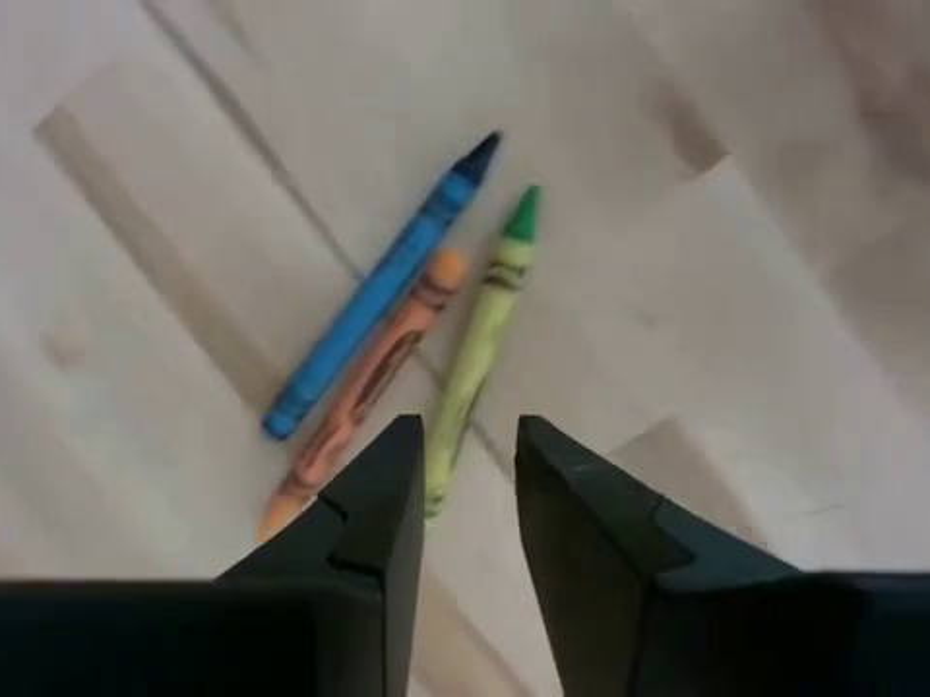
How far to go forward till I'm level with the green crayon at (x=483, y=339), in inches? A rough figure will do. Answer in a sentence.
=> Projected onto the approach axis, the distance from the fingertips to the green crayon at (x=483, y=339) comes to 2in.
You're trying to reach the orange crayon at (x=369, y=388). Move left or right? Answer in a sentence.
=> To bring the tool in line with the orange crayon at (x=369, y=388), nudge it left.
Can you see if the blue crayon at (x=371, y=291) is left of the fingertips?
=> Yes.
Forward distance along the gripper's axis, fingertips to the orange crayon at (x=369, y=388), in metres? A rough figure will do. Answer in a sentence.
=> The gripper's remaining advance to be level with the orange crayon at (x=369, y=388) is 0.05m.
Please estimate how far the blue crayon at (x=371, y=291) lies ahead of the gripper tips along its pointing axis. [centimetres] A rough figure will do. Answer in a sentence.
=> The along-axis distance from the fingertips to the blue crayon at (x=371, y=291) works out to 5cm.
